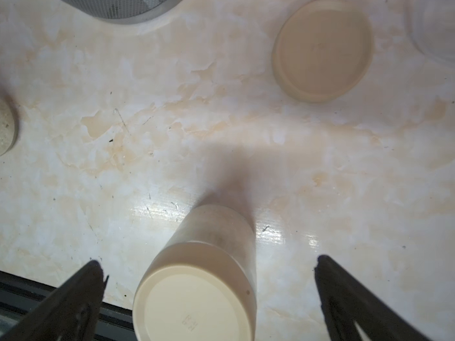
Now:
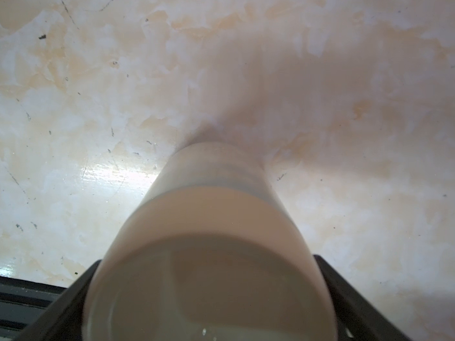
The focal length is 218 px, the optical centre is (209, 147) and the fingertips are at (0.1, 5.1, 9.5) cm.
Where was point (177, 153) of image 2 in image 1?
[191, 211]
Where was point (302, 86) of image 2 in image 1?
[273, 164]
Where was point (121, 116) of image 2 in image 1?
[155, 186]
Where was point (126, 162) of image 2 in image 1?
[158, 216]
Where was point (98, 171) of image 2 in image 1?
[140, 222]
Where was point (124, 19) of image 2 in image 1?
[156, 128]
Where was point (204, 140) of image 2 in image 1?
[208, 202]
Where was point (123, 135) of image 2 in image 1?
[156, 198]
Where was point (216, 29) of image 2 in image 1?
[212, 131]
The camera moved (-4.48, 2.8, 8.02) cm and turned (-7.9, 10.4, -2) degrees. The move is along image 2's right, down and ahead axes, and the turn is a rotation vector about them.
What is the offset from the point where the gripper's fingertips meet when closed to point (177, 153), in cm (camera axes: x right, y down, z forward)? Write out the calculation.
Match in image 1: (191, 211)
Lens distortion: small
Without the rotation = (191, 211) rotated by (7.9, -10.4, 2) degrees = (149, 180)
Disparity in x = 149 − 177 = -28 px
Pixels from centre = 149 − 209 = -60 px
Depth = (focal length × move right − pixels from centre × move ahead) / disparity = (218 × (-4.48) − (-60) × 8.02) / (-28) = (-976.64 − (-481.2)) / (-28) = -495.44 / (-28) = 17.7 cm
Right of the camera = (x − centre x) × depth / focal length = (177 − 209) × 17.7 / 218 = -2.6 cm
Down from the camera = (y − centre y) × depth / focal length = (153 − 147) × 17.7 / 218 = 0.5 cm
From the fingertips = (right, down, depth) − fingertips = (-2.6, 0.5, 17.7) − (0.1, 5.1, 9.5) = (-2.7, -4.6, 8.2) cm
Between the fingers? no
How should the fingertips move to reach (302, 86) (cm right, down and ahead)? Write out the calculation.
Match in image 1: (273, 164)
Lens distortion: small
Without the rotation = (273, 164) rotated by (7.9, -10.4, 2) degrees = (232, 135)
Disparity in x = 232 − 302 = -70 px
Pixels from centre = 232 − 209 = 23 px
Depth = (focal length × move right − pixels from centre × move ahead) / disparity = (218 × (-4.48) − 23 × 8.02) / (-70) = (-976.64 − 184.46) / (-70) = -1161.1 / (-70) = 16.6 cm
Right of the camera ≈ 7.1 cm
Down from the camera ≈ -4.3 cm
From the fingertips = (right, down, depth) − fingertips = (7.1, -4.3, 16.6) − (0.1, 5.1, 9.5) = (7.0, -9.4, 7.1) cm
Between the fingers? no
